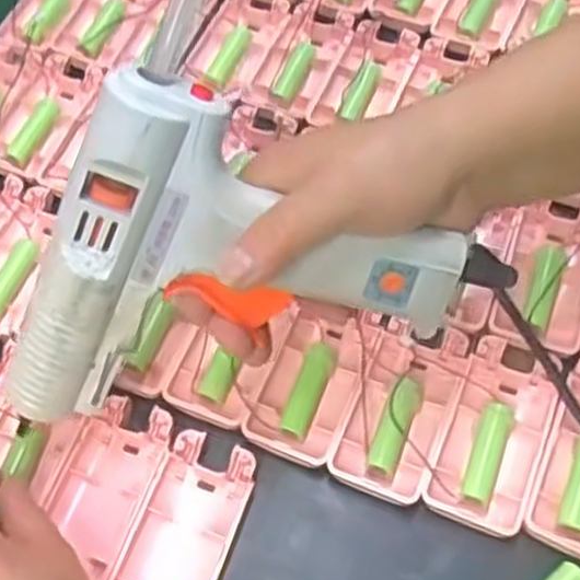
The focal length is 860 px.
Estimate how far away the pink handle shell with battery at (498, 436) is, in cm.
41.5
